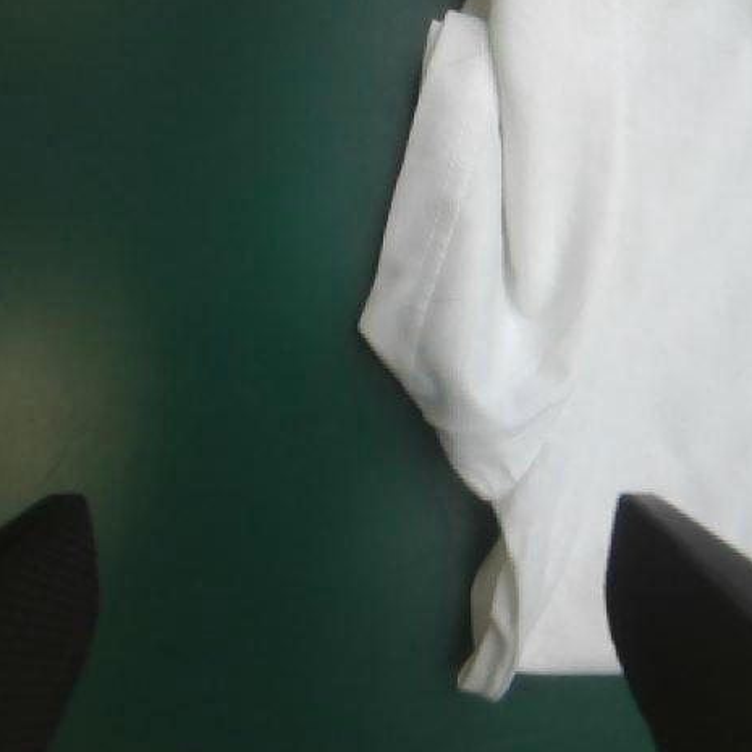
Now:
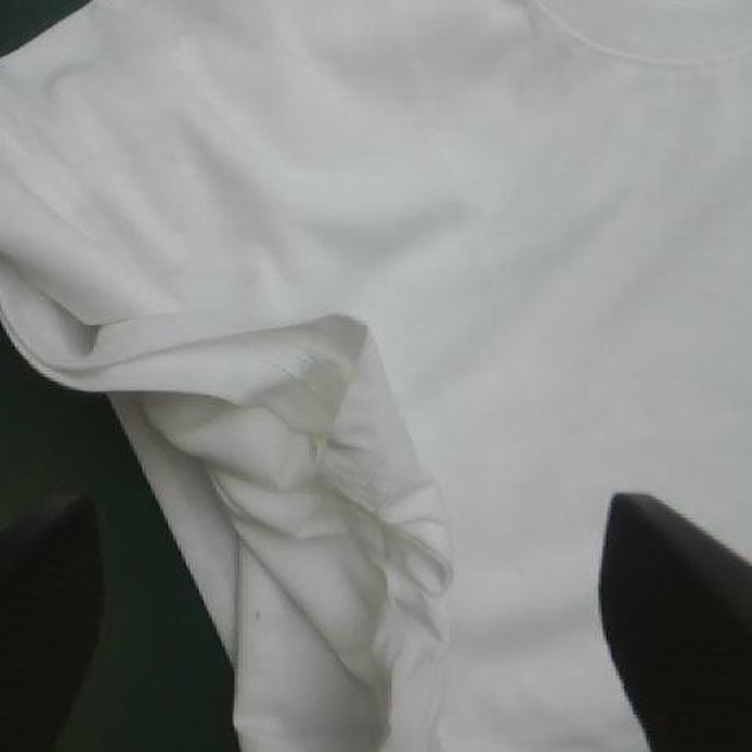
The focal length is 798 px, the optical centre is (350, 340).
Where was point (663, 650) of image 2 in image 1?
on the gripper
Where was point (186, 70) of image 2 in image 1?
out of view
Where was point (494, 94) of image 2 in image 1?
out of view
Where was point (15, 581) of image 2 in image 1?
on the gripper
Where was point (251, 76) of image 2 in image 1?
out of view
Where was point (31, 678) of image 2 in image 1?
on the gripper
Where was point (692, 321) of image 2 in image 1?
out of view
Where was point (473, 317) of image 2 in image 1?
out of view
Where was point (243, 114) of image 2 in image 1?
out of view
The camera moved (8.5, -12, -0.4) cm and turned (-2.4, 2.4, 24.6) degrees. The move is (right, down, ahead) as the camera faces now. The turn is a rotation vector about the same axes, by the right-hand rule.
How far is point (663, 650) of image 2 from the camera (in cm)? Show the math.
Same point in image 1: it moves with the camera, so can't triangulate
Estimated depth ~ 10.0 cm
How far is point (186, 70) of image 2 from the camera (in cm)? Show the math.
Same point in image 1: out of view, so can't triangulate
Estimated depth ~ 26.4 cm
